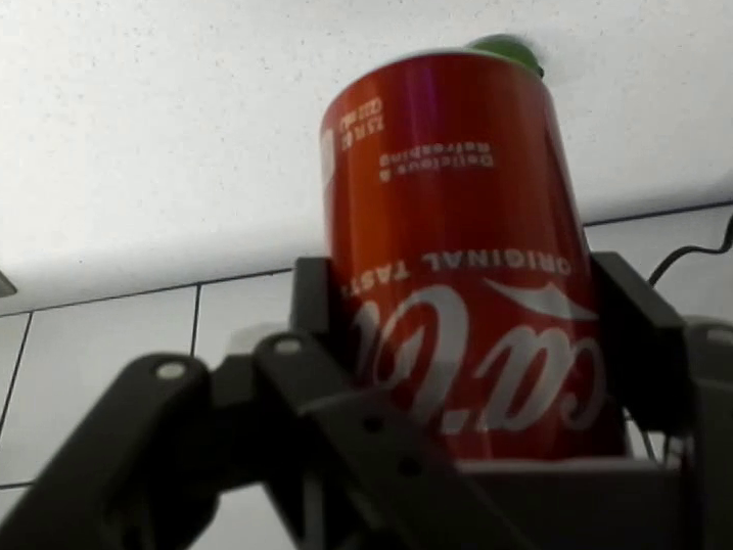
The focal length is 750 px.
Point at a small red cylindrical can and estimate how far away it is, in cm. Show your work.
Position in the image: (463, 245)
Endpoints: (336, 289), (585, 242)
Span in the image = √((585 − 336)² + (289 − 242)²) = 253 px
Physical span ≈ 5.2 cm
Depth = focal length × physical span ÷ span in the image = 750 × 5.2 ÷ 253 = 15.4 cm
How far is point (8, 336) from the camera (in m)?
0.801
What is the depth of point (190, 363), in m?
0.119
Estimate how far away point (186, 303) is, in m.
0.777
